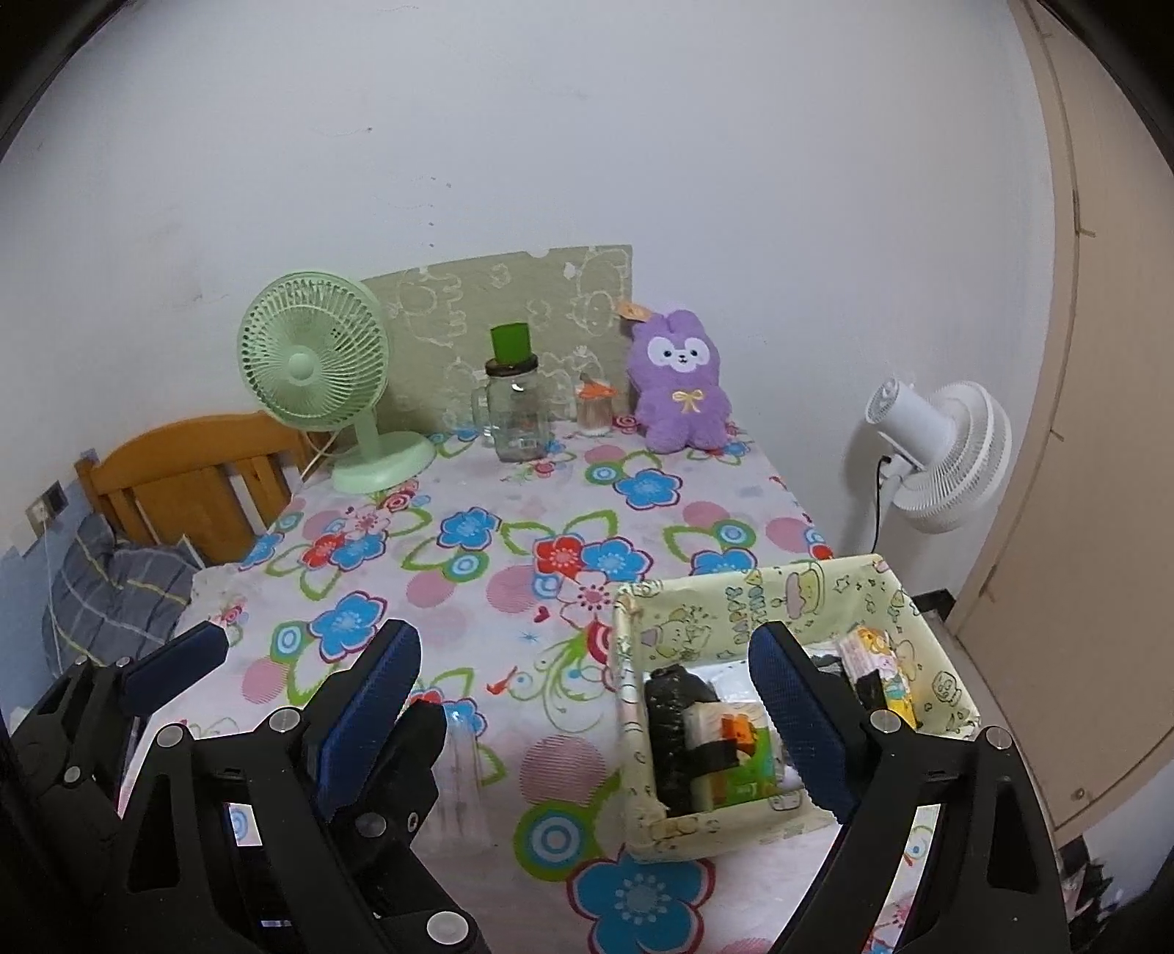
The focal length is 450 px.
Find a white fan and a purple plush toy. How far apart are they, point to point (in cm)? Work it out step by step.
White fan: at (952, 439), depth ≈ 56.7 cm
Purple plush toy: at (682, 405), depth ≈ 59.7 cm
Offset across the image ≈ 48.4 cm
Depth offset = 59.7 − 56.7 = 3.0 cm
Total distance = √(offset across the image² + depth offset²) = √(48.4² + 3.0²) = 48.5 cm
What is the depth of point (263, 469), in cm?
72.9
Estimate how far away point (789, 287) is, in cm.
63.5
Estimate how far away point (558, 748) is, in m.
0.28
